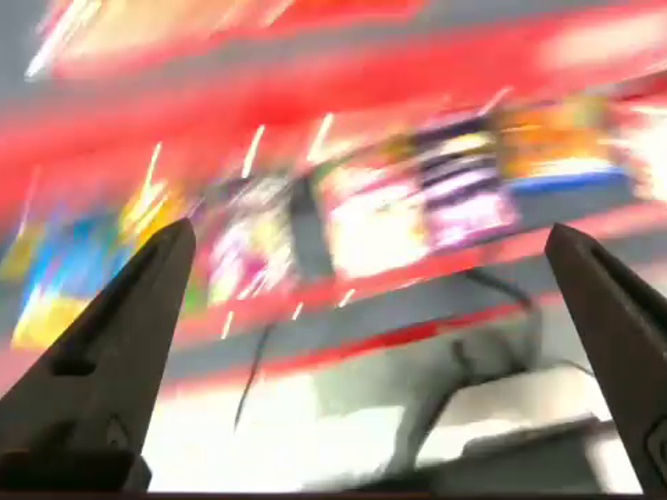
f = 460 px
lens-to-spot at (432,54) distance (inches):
9
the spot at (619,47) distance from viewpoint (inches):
9
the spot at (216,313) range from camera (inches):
24
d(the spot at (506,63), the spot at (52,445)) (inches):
10
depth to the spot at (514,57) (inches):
9
